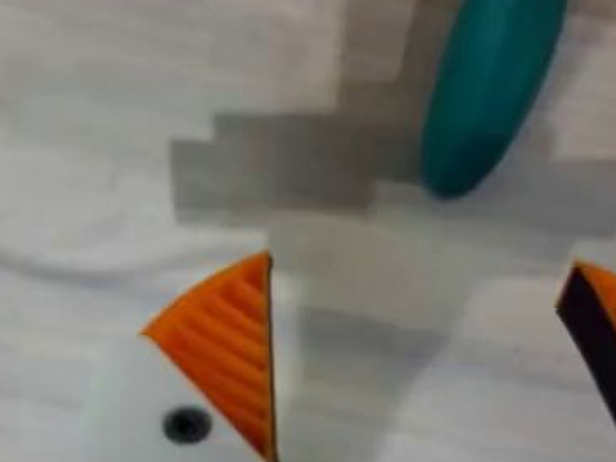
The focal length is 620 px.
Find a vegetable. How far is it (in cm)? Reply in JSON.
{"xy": [493, 82], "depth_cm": 20.3}
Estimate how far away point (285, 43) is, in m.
0.23
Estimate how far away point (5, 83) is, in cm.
23.6
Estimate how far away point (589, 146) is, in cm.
23.9
